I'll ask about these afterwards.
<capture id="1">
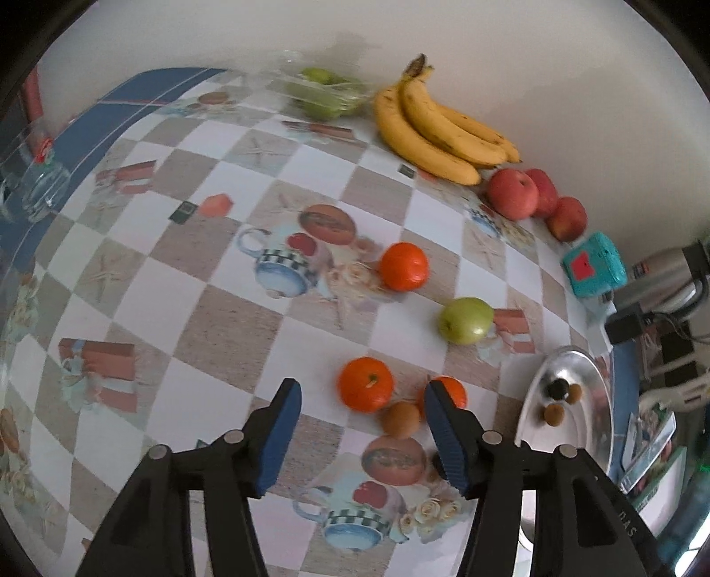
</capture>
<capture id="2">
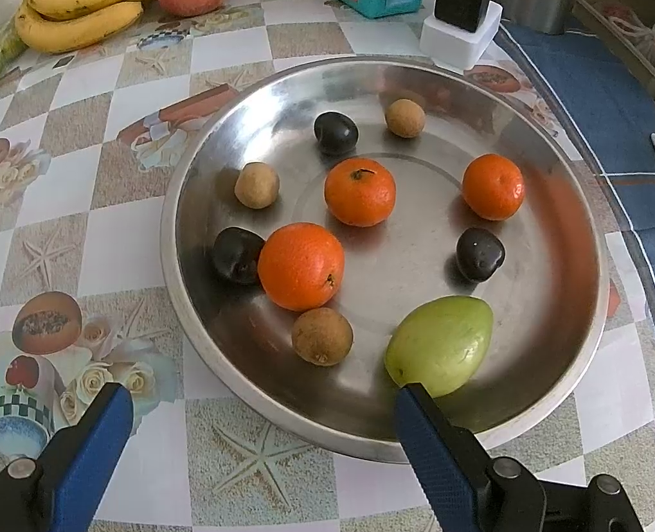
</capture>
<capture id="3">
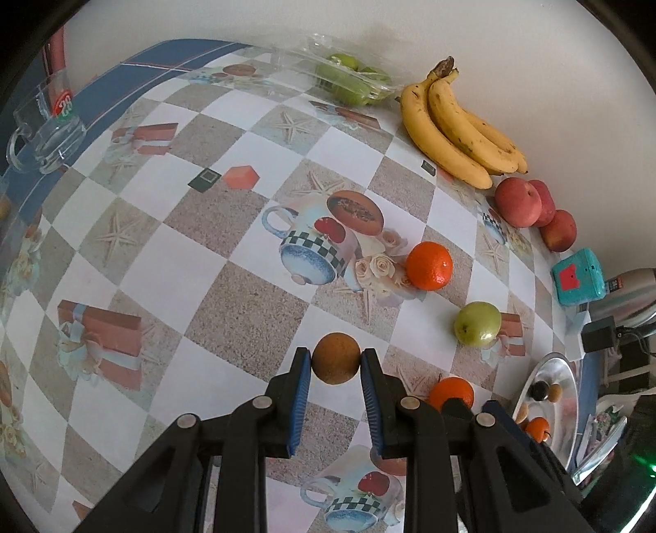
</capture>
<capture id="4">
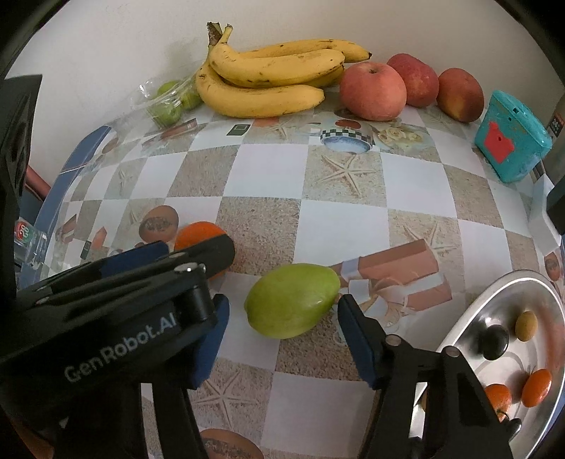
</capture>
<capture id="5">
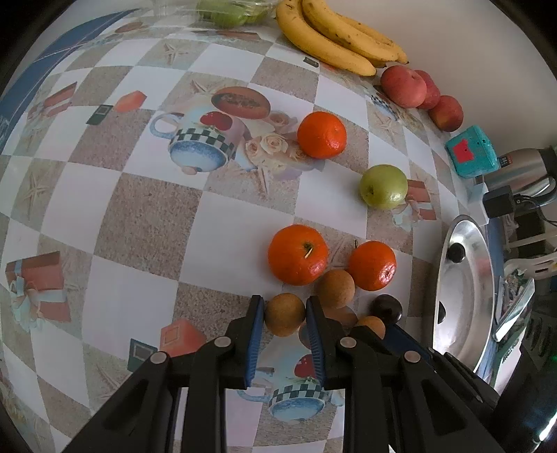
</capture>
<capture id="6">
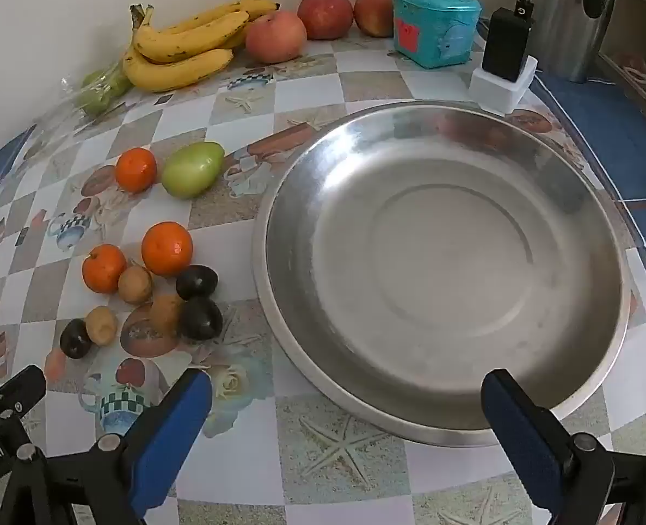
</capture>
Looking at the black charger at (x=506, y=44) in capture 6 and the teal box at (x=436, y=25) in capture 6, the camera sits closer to the black charger.
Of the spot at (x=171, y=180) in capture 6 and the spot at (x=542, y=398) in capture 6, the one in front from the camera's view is the spot at (x=542, y=398) in capture 6.
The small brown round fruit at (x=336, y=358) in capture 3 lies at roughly one hundred sixteen millimetres from the camera.
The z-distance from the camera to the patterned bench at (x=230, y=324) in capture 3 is one hundred fifty-six millimetres.
